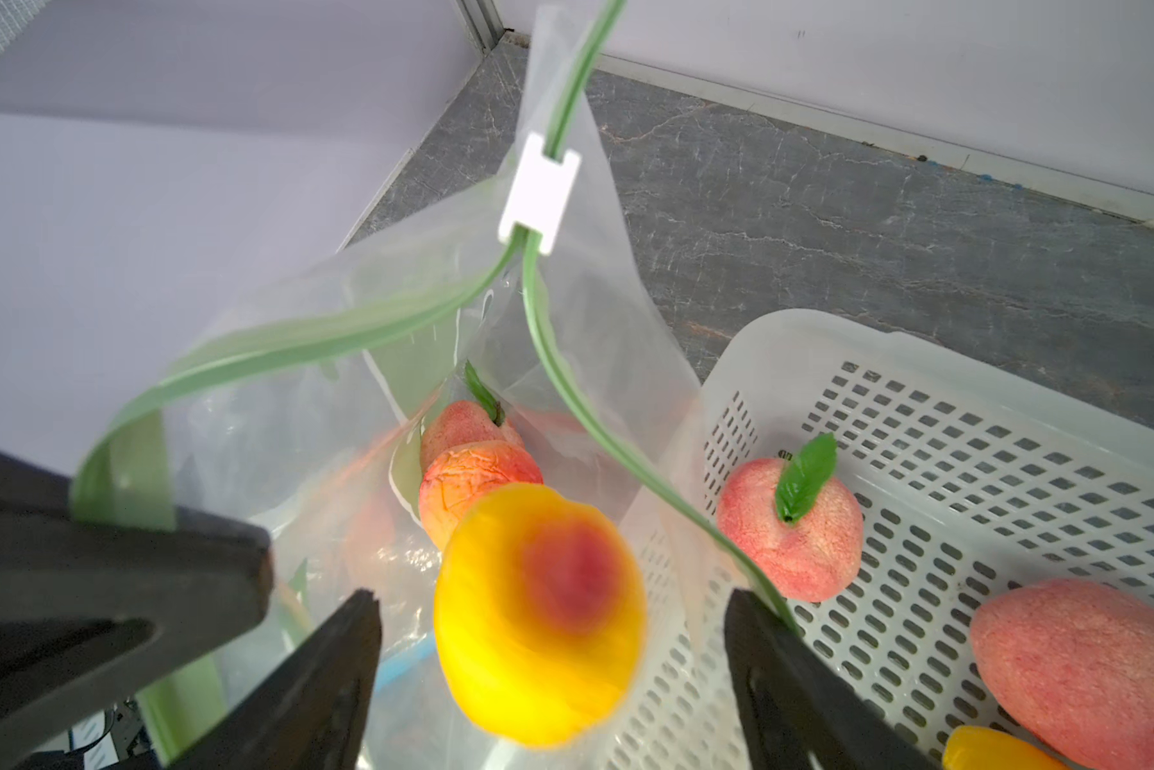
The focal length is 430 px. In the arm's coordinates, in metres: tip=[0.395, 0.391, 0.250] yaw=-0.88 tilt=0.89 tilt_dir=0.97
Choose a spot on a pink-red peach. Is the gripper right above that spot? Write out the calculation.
Pink-red peach: pixel (808, 554)
Going straight down, the gripper lands at: (658, 579)
Gap right in the picture ~ 0.082 m
Gap up in the picture ~ 0.016 m
Picture right, in the arm's axes = (cos(yaw), sin(yaw)) = (cos(-0.88), sin(-0.88)) = (0.637, -0.771)
Picture up, in the arm's axes = (-sin(yaw), cos(yaw)) = (0.771, 0.637)
Move = gap right * picture right + gap up * picture up = 0.082 * (0.637, -0.771) + 0.016 * (0.771, 0.637) = (0.065, -0.053) m
Goal = tip + move = (0.395, 0.391) + (0.065, -0.053) = (0.460, 0.338) m
Distance to move = sqrt(0.065**2 + (-0.053)**2) = 0.084 m
Lined up (within 0.02 m)? 0.084 >= 0.02, so no
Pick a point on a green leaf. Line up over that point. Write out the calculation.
Green leaf: pixel (808, 471)
Going straight down, the gripper lands at: (658, 579)
Gap right in the picture ~ 0.089 m
Gap up in the picture ~ 0.054 m
Picture right, in the arm's axes = (cos(yaw), sin(yaw)) = (cos(-0.88), sin(-0.88)) = (0.637, -0.771)
Picture up, in the arm's axes = (-sin(yaw), cos(yaw)) = (0.771, 0.637)
Move = gap right * picture right + gap up * picture up = 0.089 * (0.637, -0.771) + 0.054 * (0.771, 0.637) = (0.098, -0.034) m
Goal = tip + move = (0.395, 0.391) + (0.098, -0.034) = (0.493, 0.357) m
Distance to move = sqrt(0.098**2 + (-0.034)**2) = 0.104 m
Lined up to begin with (within 0.02 m)? 0.104 >= 0.02, so no
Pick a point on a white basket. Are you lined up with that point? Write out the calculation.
White basket: pixel (1004, 482)
Going straight down, the gripper lands at: (658, 579)
Gap right in the picture ~ 0.175 m
Gap up in the picture ~ 0.046 m
Picture right, in the arm's axes = (cos(yaw), sin(yaw)) = (cos(-0.88), sin(-0.88)) = (0.637, -0.771)
Picture up, in the arm's axes = (-sin(yaw), cos(yaw)) = (0.771, 0.637)
Move = gap right * picture right + gap up * picture up = 0.175 * (0.637, -0.771) + 0.046 * (0.771, 0.637) = (0.147, -0.106) m
Goal = tip + move = (0.395, 0.391) + (0.147, -0.106) = (0.542, 0.285) m
Distance to move = sqrt(0.147**2 + (-0.106)**2) = 0.181 m
Lined up (within 0.02 m)? 0.181 >= 0.02, so no
